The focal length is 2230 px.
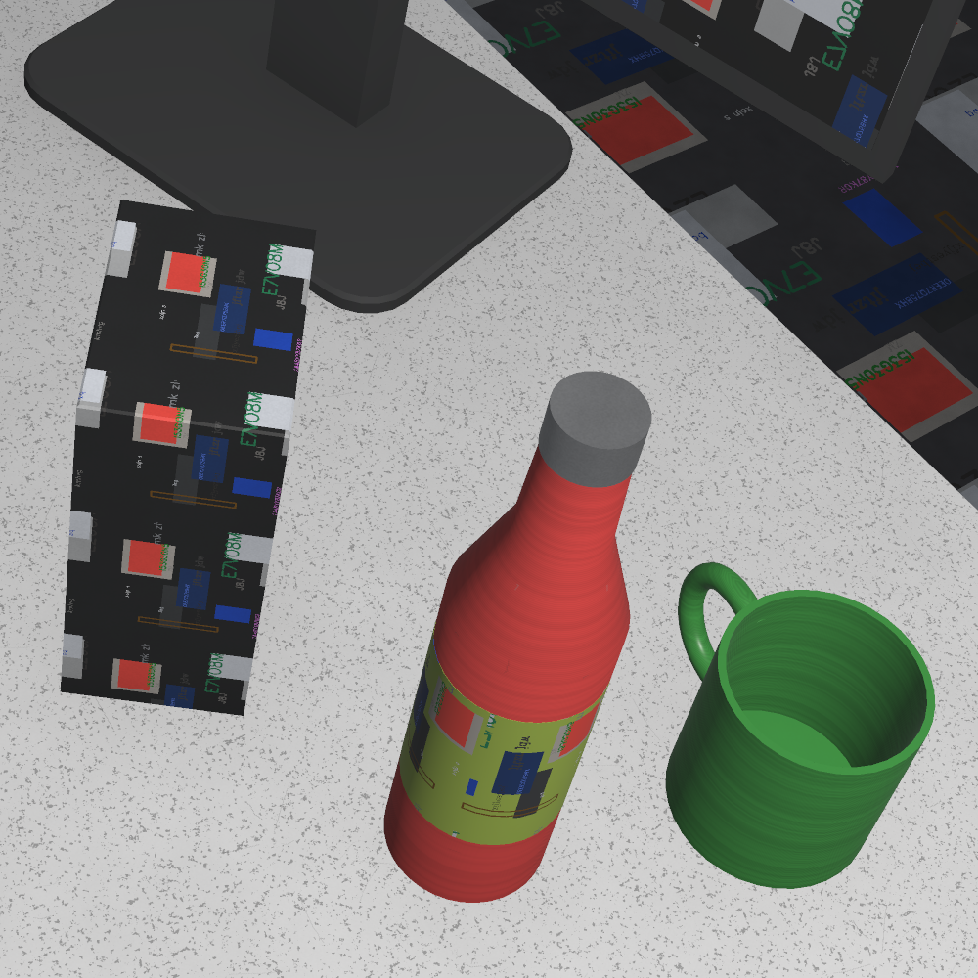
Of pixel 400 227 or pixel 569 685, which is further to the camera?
pixel 400 227

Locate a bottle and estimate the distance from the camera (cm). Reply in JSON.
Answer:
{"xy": [520, 656], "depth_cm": 68.5}

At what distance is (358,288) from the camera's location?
967mm

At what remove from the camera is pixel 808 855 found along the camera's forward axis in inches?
31.59

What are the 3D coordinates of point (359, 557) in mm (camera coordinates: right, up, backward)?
(-51, -27, -884)

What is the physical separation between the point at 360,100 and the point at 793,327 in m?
1.023

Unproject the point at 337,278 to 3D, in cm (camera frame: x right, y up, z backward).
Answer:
(-6.6, 9.2, -96.8)

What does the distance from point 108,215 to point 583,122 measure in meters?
1.187

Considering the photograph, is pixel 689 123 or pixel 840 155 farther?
pixel 689 123

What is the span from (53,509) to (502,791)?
0.240 m

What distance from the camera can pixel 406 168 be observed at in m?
1.022

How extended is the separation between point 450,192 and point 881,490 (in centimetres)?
23.8

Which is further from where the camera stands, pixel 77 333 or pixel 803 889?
pixel 77 333

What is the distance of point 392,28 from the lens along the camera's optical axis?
3.299ft

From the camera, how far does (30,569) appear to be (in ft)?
2.795

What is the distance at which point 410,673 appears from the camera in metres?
0.852

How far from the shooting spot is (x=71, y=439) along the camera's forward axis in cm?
89.7

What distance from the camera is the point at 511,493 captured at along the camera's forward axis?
920 millimetres
